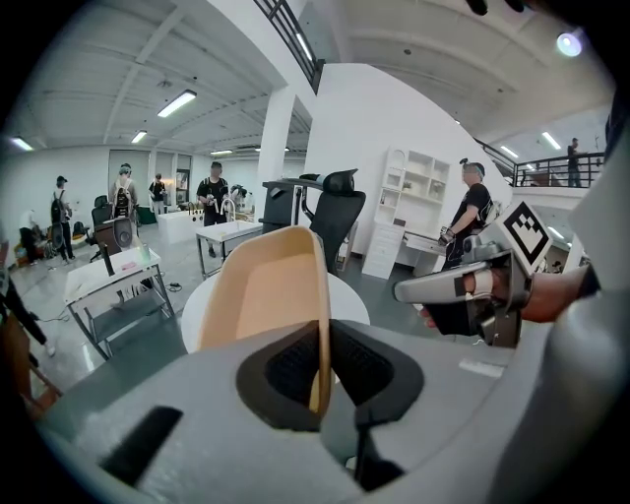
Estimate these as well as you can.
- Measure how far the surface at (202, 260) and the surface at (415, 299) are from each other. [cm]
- Around 197 cm
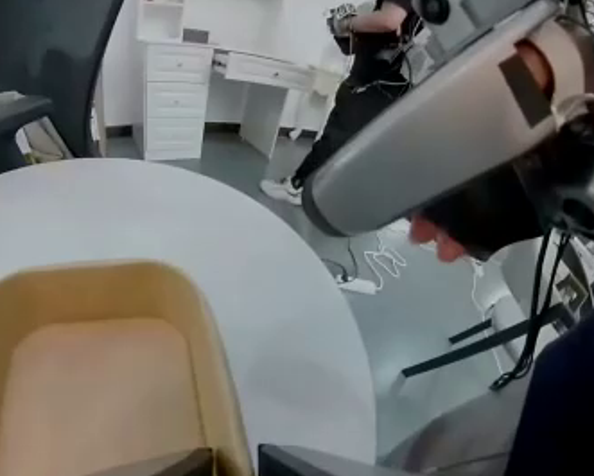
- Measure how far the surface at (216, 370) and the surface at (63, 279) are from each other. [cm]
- Around 9 cm
